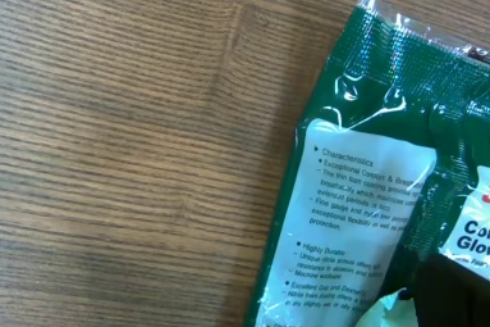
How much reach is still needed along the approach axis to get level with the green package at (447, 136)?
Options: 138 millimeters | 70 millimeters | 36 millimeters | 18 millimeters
70 millimeters
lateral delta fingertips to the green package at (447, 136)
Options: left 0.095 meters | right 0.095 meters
right 0.095 meters
